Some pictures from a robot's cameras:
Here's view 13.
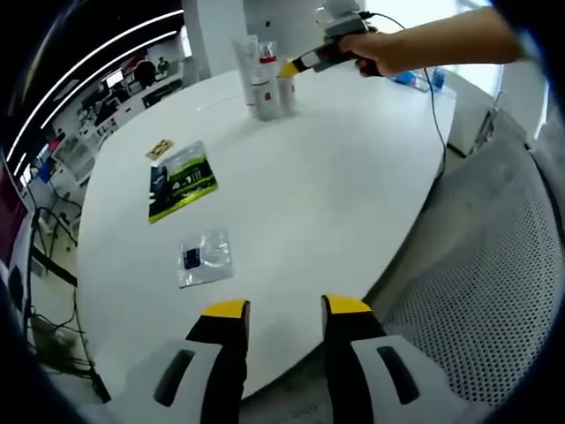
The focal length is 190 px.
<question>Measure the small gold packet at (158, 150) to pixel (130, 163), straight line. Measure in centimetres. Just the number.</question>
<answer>9.8</answer>
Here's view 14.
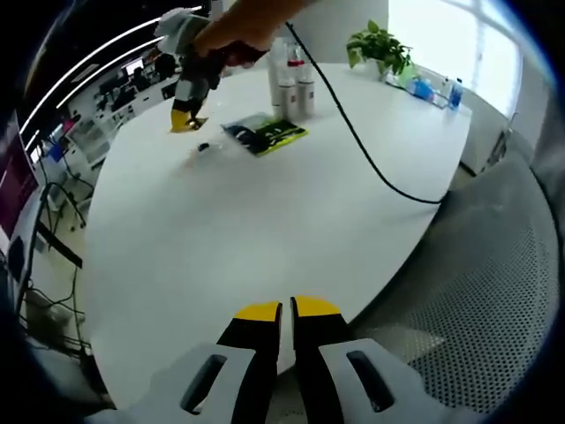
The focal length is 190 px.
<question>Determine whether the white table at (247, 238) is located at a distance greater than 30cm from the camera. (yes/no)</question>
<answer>no</answer>
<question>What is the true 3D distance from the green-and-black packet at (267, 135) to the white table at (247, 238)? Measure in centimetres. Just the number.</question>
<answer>20.9</answer>
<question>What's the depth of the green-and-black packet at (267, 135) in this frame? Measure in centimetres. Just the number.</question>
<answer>32.2</answer>
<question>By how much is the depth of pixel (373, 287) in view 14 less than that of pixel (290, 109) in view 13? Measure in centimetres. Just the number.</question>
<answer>21.3</answer>
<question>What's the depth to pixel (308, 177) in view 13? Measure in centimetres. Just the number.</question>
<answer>24.0</answer>
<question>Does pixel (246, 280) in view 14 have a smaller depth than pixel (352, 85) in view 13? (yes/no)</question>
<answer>yes</answer>
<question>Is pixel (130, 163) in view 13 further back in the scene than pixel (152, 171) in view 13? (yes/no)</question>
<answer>yes</answer>
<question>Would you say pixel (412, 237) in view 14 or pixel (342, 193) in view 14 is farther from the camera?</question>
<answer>pixel (342, 193) in view 14</answer>
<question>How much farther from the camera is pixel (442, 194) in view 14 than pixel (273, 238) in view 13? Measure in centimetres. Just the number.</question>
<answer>3.2</answer>
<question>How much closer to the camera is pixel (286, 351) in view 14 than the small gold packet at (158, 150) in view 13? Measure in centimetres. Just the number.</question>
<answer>21.1</answer>
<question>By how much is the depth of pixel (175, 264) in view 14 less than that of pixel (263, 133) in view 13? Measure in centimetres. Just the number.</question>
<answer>13.7</answer>
